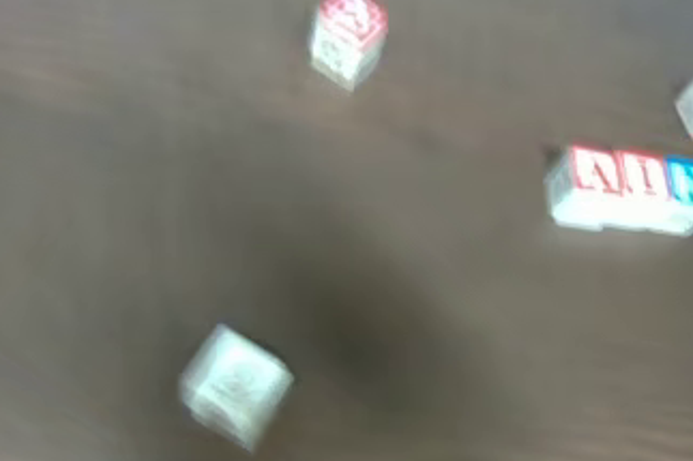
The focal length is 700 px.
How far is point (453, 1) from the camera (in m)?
0.444
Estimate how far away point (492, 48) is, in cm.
43.6
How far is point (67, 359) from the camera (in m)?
0.294
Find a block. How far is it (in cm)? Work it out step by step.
Location: (352, 22)
Edge pixels: (322, 73), (371, 0)
Apparent size = sqrt((371 - 322)^2 + (73 - 0)^2) = 88 px
True size ≈ 4.7 cm
Distance = focal length * true size / apparent size = 700 * 4.7 / 88 = 37.4 cm
